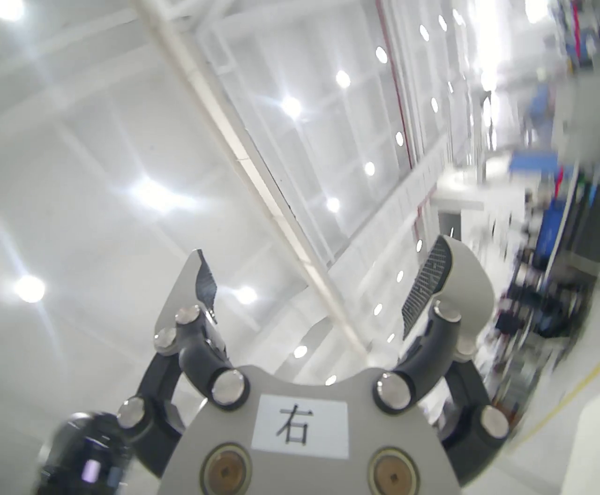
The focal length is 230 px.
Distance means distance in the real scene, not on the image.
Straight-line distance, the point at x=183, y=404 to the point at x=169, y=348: 455 centimetres.
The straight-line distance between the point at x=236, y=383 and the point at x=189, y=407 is 465 centimetres.
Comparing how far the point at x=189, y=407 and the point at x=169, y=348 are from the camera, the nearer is the point at x=169, y=348.
